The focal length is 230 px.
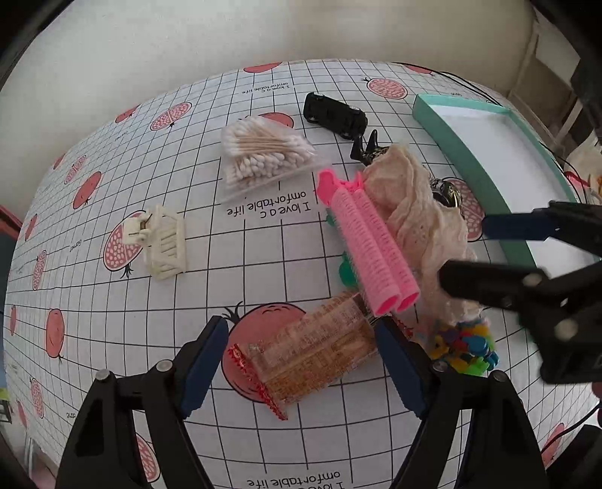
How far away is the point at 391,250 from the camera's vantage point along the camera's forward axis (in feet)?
0.353

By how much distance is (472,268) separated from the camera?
7.9 centimetres

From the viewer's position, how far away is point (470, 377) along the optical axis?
61mm

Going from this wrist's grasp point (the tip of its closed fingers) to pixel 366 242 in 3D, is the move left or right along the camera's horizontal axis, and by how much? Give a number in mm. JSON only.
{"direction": "right", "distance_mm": 34}

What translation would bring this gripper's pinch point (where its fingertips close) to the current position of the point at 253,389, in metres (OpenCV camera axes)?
(-0.031, 0.052, 0.003)

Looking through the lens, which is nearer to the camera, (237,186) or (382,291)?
(382,291)

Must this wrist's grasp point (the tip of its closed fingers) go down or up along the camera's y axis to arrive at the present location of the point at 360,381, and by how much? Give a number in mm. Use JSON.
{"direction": "down", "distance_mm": 45}

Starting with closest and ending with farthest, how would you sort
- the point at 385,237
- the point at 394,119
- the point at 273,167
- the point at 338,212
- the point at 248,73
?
the point at 385,237
the point at 338,212
the point at 273,167
the point at 394,119
the point at 248,73

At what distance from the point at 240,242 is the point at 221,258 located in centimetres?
1.9

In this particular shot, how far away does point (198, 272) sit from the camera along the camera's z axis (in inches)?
6.57

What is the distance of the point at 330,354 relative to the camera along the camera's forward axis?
11.6cm

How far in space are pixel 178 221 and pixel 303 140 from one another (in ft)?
0.408

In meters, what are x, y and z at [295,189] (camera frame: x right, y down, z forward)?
(-0.003, -0.058, 0.187)

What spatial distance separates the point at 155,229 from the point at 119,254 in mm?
91

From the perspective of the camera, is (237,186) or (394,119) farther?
(394,119)

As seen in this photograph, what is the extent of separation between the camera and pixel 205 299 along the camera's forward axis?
0.158m

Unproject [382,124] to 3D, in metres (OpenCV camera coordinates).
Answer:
(0.093, -0.151, 0.216)

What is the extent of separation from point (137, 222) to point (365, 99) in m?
0.287

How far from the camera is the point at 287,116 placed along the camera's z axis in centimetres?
22.9

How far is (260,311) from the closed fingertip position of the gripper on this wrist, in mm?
35

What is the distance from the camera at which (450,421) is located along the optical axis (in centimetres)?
4.4

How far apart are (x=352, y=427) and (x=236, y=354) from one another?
9.1 centimetres

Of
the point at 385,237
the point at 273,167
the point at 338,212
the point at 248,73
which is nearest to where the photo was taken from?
the point at 385,237

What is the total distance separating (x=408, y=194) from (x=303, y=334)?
0.094 metres

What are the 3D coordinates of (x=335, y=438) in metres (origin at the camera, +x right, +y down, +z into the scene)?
(0.023, 0.118, 0.117)

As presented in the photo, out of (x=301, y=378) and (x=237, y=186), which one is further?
(x=237, y=186)

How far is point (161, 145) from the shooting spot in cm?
23.5
